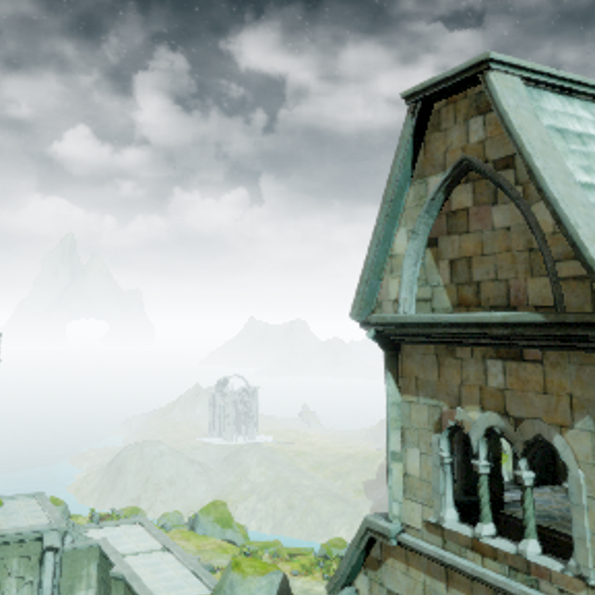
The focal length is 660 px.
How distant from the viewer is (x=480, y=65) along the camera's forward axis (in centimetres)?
1098

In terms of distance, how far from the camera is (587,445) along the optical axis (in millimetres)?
10406

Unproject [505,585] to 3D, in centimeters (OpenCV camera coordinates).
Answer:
(331, 439, 1170)

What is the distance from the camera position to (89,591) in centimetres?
4347

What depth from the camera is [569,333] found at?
1019 cm

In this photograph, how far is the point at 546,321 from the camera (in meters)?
10.4

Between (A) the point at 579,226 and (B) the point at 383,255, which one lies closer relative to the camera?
(A) the point at 579,226

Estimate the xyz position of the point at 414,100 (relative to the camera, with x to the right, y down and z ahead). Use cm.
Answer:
(232, -396, 1257)

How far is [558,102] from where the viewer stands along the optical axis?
11.6 meters

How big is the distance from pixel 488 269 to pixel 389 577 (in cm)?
671

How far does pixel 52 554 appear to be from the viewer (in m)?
41.8

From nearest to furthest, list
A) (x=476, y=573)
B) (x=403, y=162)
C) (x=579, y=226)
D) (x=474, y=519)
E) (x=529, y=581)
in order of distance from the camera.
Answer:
(x=579, y=226) → (x=529, y=581) → (x=476, y=573) → (x=403, y=162) → (x=474, y=519)

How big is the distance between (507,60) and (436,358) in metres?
5.76

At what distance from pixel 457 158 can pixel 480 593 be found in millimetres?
7487

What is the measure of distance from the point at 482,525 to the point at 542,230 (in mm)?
5223

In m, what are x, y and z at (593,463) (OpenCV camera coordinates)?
(4.31, 2.26, 10.33)

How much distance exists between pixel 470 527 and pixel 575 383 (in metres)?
3.72

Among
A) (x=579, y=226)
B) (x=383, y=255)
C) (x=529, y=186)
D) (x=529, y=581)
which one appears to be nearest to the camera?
(x=579, y=226)

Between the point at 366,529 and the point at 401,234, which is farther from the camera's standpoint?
the point at 366,529

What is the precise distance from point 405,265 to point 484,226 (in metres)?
2.00

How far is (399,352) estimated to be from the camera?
14306 millimetres

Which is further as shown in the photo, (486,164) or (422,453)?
(422,453)

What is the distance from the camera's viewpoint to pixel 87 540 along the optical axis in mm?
43807
